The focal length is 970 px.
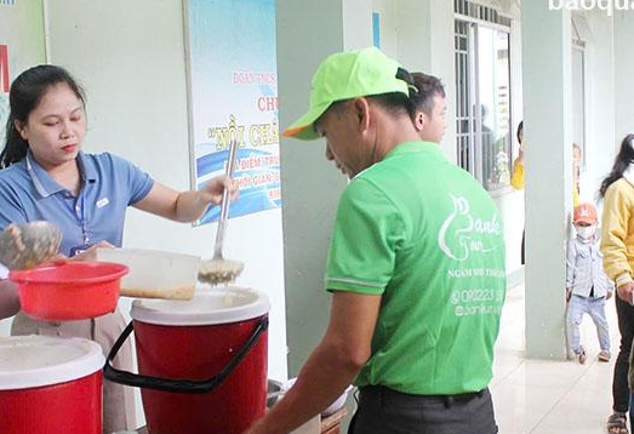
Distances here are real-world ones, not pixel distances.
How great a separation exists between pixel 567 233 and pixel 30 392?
5.42 meters

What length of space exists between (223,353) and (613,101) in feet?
32.7

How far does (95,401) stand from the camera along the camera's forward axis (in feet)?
4.86

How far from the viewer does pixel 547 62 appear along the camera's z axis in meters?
6.29

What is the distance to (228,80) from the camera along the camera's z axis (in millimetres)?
4619

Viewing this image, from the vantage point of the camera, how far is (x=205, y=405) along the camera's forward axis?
1807 mm

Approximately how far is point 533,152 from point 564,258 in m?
0.71

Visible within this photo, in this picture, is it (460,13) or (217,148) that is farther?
(460,13)

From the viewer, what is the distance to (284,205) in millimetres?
3431

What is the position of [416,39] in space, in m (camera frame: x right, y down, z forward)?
(0.61, -1.09, 6.13)

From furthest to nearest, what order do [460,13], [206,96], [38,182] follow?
[460,13]
[206,96]
[38,182]

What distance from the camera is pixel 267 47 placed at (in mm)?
4979

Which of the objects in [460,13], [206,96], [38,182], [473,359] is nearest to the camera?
[473,359]

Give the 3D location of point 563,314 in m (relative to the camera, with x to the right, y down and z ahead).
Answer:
(1.58, 0.63, 6.34)

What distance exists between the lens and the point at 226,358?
1794 mm

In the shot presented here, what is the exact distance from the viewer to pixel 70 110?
7.77ft

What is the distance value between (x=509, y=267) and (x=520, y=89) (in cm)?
200

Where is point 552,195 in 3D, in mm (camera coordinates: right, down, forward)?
(1502, -132, 6346)

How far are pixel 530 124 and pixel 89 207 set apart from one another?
442cm

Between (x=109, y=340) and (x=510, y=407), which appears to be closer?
(x=109, y=340)

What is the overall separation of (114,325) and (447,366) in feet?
3.08

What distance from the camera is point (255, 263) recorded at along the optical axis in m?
4.90

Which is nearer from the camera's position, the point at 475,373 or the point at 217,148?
the point at 475,373
